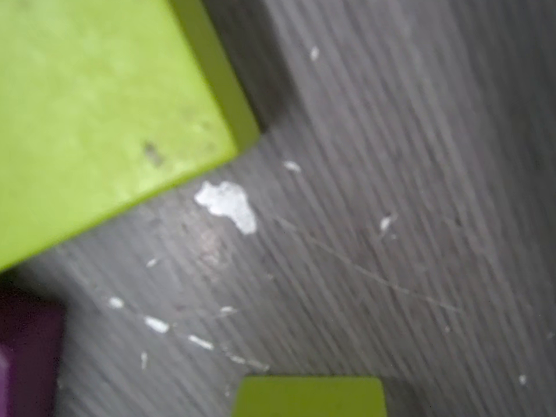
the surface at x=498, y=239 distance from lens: 6.3cm
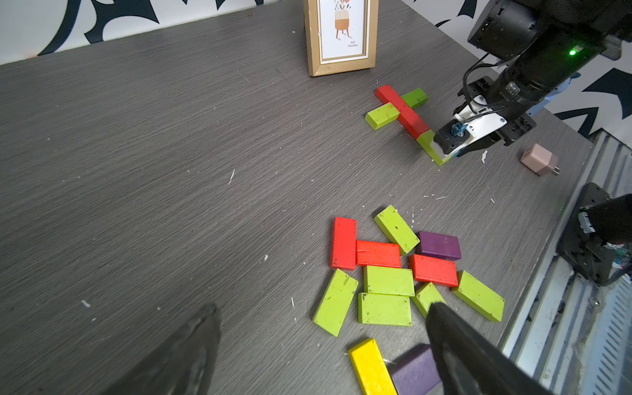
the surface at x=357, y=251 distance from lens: 28.3cm
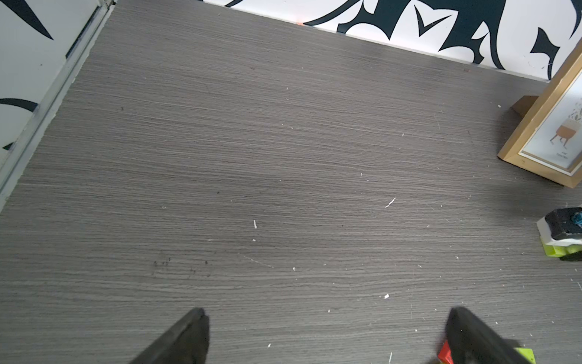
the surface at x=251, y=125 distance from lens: 37.3cm
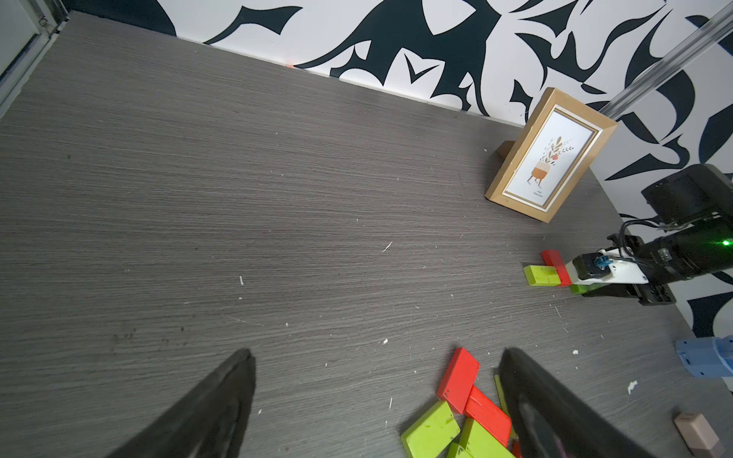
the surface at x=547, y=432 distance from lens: 7.6cm
